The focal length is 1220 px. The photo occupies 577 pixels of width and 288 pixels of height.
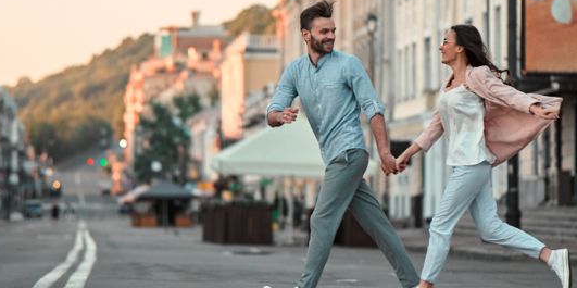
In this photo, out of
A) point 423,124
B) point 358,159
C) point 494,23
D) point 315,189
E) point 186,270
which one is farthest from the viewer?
point 315,189

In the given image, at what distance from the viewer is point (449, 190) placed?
309 inches

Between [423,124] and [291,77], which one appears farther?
[423,124]

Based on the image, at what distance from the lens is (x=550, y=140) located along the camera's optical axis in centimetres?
3117

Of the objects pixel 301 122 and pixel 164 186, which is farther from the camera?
pixel 164 186

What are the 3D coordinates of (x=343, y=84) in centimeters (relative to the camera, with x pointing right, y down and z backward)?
(35, -38, -769)

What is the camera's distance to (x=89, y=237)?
3297 centimetres

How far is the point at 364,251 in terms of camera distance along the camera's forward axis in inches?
946

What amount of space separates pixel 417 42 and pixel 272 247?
680 inches

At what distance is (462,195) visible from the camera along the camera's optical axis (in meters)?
7.80

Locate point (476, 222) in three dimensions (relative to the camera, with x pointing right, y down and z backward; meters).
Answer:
(1.23, 0.51, -7.99)

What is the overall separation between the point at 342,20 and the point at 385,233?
156ft

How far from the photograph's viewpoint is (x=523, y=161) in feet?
108

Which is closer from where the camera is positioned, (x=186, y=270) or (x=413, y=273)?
(x=413, y=273)

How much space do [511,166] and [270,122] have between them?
14.8 m

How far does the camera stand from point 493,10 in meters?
34.5

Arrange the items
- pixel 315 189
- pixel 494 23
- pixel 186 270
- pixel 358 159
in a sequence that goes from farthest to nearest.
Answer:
pixel 315 189
pixel 494 23
pixel 186 270
pixel 358 159

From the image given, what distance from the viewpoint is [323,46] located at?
767 centimetres

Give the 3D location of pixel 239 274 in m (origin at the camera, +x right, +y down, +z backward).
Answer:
(-0.56, 1.50, -14.02)

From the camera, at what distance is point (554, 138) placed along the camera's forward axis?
3078cm

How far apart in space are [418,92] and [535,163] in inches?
416

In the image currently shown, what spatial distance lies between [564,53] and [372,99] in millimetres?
19142

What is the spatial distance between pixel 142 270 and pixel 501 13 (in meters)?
21.5
